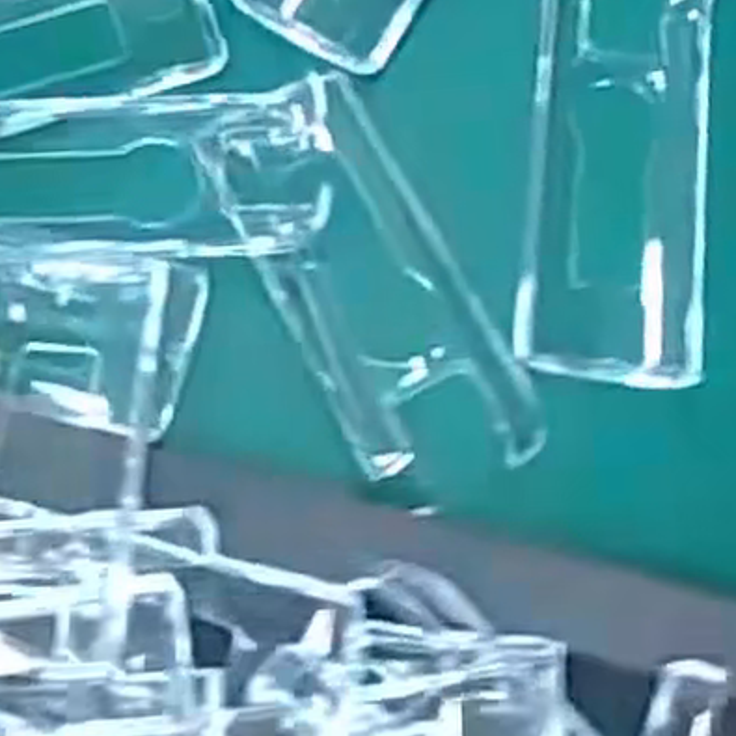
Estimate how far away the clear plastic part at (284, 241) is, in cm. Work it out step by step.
Opposite edges: (311, 74), (519, 466)
Actual size ~ 10.5 cm
Apparent size = sqrt((519 - 311)**2 + (466 - 74)**2) = 444 px
Focal length ~ 1340 px
Distance = focal length * actual size / apparent size = 1340 * 10.5 / 444 = 31.7 cm
